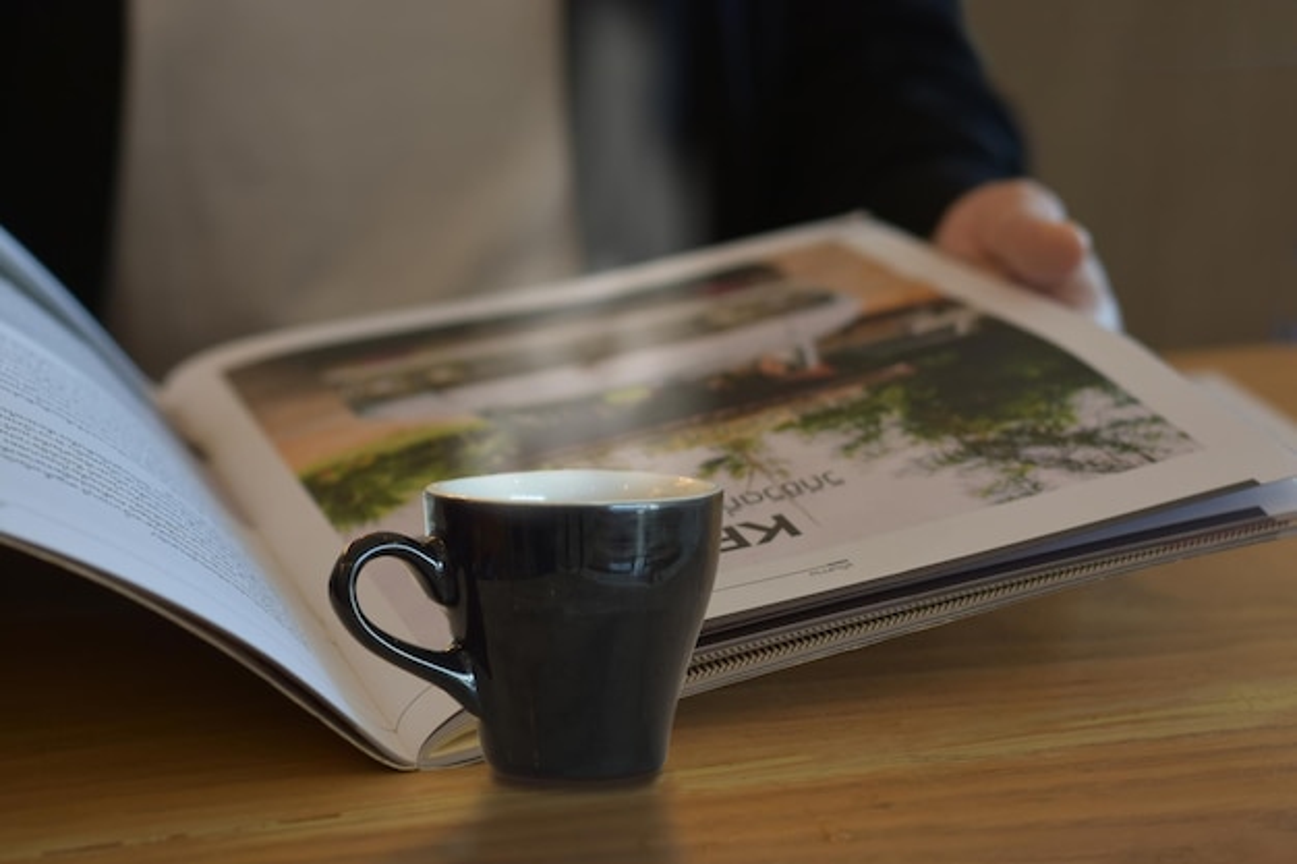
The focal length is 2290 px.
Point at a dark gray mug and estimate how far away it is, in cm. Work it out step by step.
Pixel: (558, 612)
Edge pixels: (334, 579), (695, 632)
Apparent span = √((695 - 334)² + (632 - 579)²) = 365 px
True span ≈ 7.8 cm
Distance = focal length × true span / apparent span = 2290 × 7.8 / 365 = 48.9 cm
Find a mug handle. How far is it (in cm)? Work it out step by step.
Pixel: (384, 641)
Edge pixels: (357, 539), (473, 713)
Apparent span = √((473 - 357)² + (713 - 539)²) = 209 px
True span ≈ 4.5 cm
Distance = focal length × true span / apparent span = 2290 × 4.5 / 209 = 49.3 cm
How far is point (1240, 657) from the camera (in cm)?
60.1
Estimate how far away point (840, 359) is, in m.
0.709
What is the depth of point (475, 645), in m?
0.500
